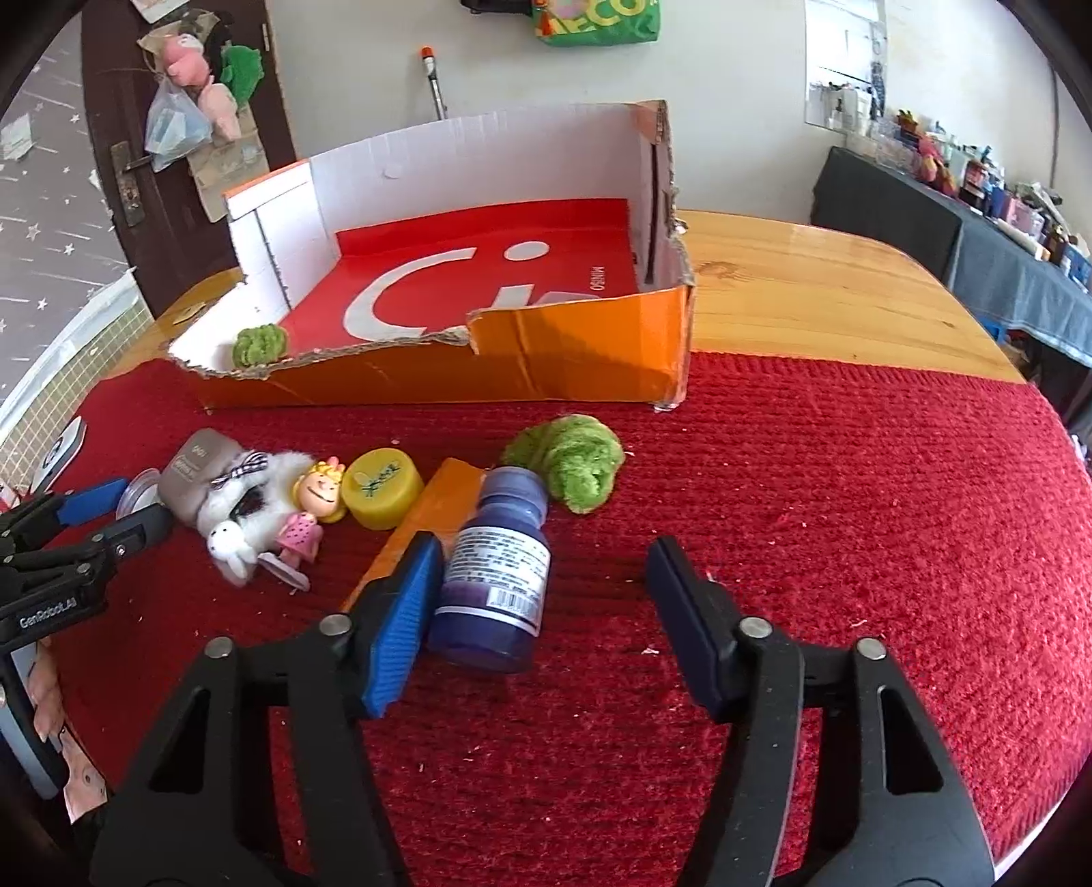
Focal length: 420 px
[request] Towing the purple bottle near (486, 620) and the green fuzzy ball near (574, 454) away from the lens together, is the purple bottle near (486, 620) the trailing one?
A) no
B) yes
[reply] B)
[request] If this picture were rotated 90 degrees clockwise, which of the green fuzzy ball or the purple bottle near (486, 620) would be further left?
A) the purple bottle
B) the green fuzzy ball
[reply] A)
[request] If this photo were flipped upside down, would the purple bottle near (486, 620) appear above the green fuzzy ball?
A) no
B) yes
[reply] B)
[request] Which of the green fuzzy ball or the purple bottle near (486, 620) could the wrist camera touch with a longer straight move?
A) the green fuzzy ball
B) the purple bottle
[reply] A)
